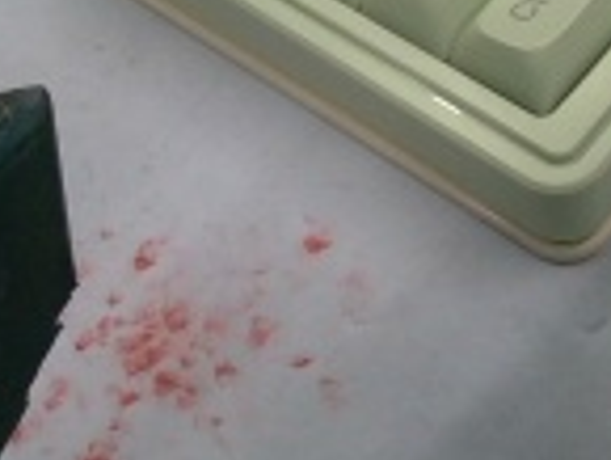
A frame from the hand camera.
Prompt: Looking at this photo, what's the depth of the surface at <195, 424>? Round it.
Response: 0.15 m.

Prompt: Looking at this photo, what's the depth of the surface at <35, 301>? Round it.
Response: 0.10 m.

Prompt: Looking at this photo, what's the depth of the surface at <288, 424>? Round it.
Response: 0.14 m.

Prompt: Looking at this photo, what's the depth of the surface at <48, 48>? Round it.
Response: 0.20 m.

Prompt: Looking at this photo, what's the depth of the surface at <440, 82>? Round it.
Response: 0.14 m.

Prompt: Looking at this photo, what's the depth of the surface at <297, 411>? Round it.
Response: 0.14 m.

